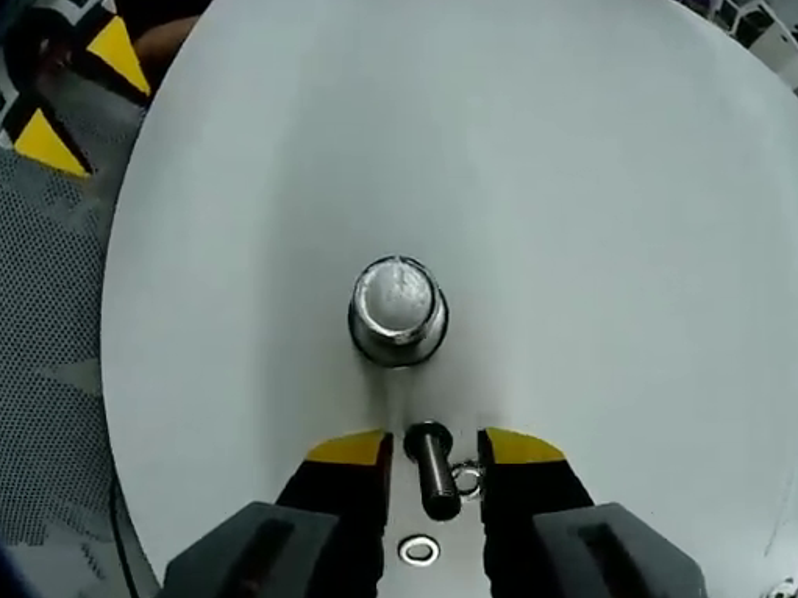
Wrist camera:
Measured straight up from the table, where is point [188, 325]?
0mm.
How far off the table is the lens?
136mm.
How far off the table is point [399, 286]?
68mm.
